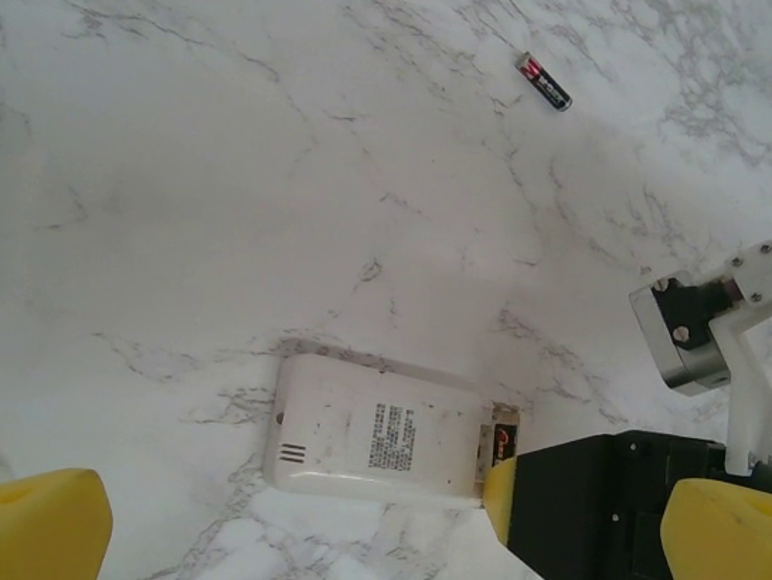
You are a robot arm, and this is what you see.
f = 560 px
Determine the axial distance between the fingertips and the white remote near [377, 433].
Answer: 0.105 meters along the approach axis.
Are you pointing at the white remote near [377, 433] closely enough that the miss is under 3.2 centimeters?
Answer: no
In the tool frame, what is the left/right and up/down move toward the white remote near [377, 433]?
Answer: Go 0.005 meters to the left and 0.073 meters down.
